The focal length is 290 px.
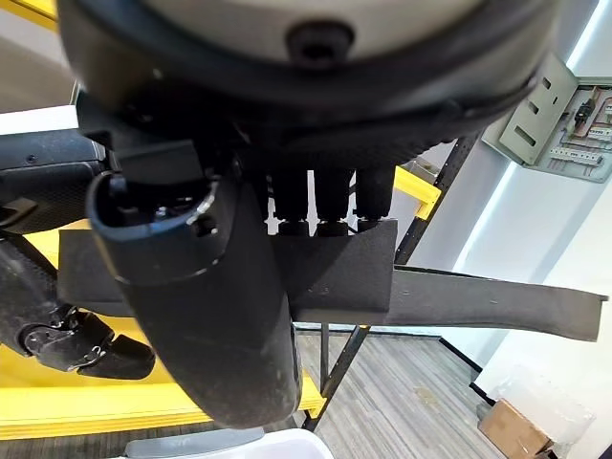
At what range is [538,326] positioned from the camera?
108 mm

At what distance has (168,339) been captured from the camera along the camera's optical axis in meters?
0.065

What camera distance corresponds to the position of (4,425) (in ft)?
1.701

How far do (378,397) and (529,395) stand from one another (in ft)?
2.363

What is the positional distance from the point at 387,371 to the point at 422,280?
1640 mm

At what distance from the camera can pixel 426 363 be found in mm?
1781

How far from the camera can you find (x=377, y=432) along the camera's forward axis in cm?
112.5

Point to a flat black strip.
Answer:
(458, 301)

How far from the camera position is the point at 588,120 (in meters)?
1.819

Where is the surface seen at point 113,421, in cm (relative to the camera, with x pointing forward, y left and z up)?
(61.9, 41.0, -39.2)

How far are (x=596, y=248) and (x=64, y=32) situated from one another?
203.2 centimetres

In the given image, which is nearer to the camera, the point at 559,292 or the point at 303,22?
the point at 303,22

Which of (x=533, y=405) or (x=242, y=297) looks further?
(x=533, y=405)

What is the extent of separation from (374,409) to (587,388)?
3.076 feet

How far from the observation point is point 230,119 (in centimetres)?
5.2

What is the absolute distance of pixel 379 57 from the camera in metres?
0.045

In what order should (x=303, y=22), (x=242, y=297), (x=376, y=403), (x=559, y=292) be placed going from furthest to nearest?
1. (x=376, y=403)
2. (x=559, y=292)
3. (x=242, y=297)
4. (x=303, y=22)

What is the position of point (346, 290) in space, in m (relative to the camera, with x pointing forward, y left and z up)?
(0.088, -0.013, -0.016)
